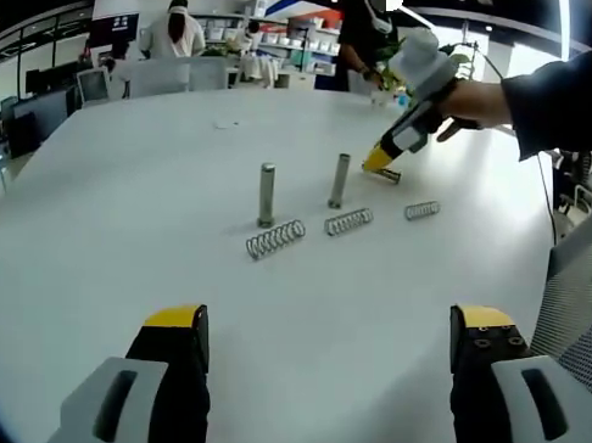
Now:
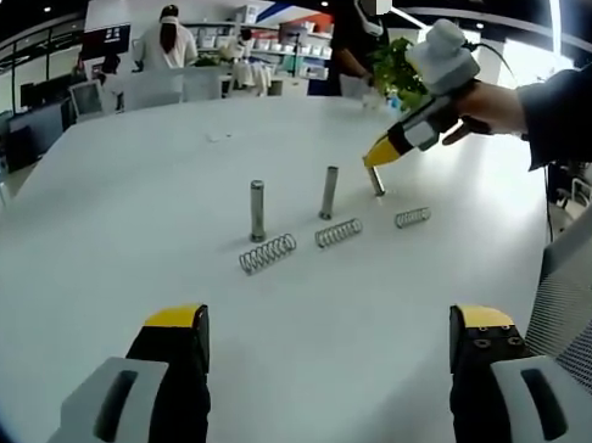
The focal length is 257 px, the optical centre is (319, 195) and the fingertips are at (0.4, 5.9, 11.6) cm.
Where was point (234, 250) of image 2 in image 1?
[241, 234]
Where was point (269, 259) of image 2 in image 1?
[277, 245]
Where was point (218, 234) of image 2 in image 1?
[224, 219]
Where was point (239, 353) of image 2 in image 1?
[241, 341]
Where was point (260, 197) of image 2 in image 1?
[270, 181]
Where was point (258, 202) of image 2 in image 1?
[268, 186]
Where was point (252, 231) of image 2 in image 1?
[260, 216]
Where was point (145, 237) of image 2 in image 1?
[148, 221]
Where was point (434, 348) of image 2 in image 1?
[434, 343]
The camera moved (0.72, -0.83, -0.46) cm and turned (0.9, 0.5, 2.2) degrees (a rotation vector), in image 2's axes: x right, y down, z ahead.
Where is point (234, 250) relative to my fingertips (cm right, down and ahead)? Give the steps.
In image 1: (241, 234)
Lens distortion: small
With the camera's turn undone = (241, 234) rotated by (-0.9, -0.5, -2.2) degrees = (240, 241)
Disparity in y = 241 - 250 = -9 px, too small to triangulate
Depth ~ 21.7 cm
Right of the camera ~ -7.6 cm
Down from the camera ~ 4.9 cm
From the fingertips = (right, down, depth) - fingertips = (-7.6, 4.9, 21.7) - (0.4, 5.9, 11.6) = (-8.0, -1.0, 10.1) cm
Would closing now pinch that exact spot? no
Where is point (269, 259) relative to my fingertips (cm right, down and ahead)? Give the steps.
In image 1: (277, 245)
Lens distortion: small
With the camera's turn undone = (277, 245) rotated by (-0.9, -0.5, -2.2) degrees = (277, 251)
Disparity in x = 277 - 269 = 8 px, too small to triangulate
Depth ~ 21.3 cm
Right of the camera ~ -4.3 cm
Down from the camera ~ 5.5 cm
From the fingertips = (right, down, depth) - fingertips = (-4.3, 5.5, 21.3) - (0.4, 5.9, 11.6) = (-4.7, -0.4, 9.7) cm
Would closing now pinch that exact spot? no
